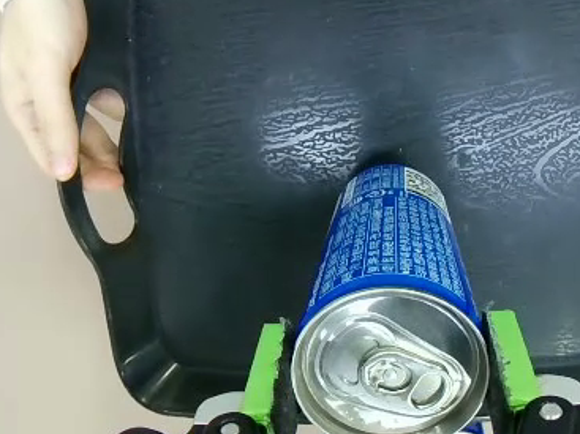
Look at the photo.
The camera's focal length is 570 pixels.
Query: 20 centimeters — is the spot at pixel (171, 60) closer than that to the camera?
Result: No
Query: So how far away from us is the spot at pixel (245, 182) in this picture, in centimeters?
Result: Approximately 34.0 centimeters
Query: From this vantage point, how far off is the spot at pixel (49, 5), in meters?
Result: Approximately 0.285 meters
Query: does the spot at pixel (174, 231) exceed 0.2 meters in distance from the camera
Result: Yes
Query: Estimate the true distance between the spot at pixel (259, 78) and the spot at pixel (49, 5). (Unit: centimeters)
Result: Approximately 12.9 centimeters
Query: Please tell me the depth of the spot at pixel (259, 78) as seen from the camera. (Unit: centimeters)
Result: Approximately 32.4 centimeters
